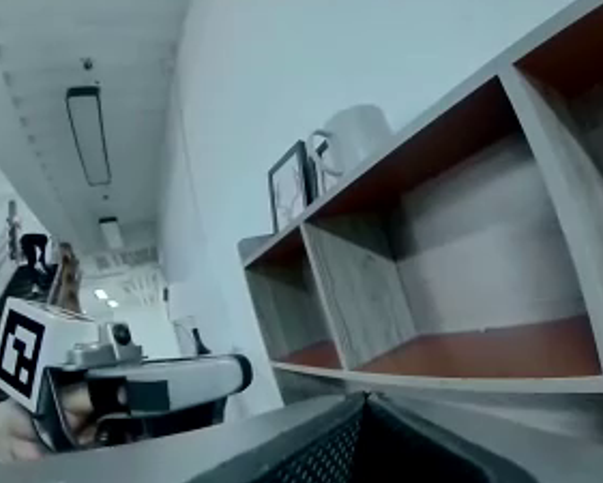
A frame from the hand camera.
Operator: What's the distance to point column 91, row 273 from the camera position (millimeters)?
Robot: 4106 millimeters
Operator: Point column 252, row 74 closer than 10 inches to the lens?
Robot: no
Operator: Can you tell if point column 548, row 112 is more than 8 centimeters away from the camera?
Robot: yes
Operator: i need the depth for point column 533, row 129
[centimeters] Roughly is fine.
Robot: 16 centimeters
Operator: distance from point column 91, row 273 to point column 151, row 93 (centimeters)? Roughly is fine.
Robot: 294 centimeters
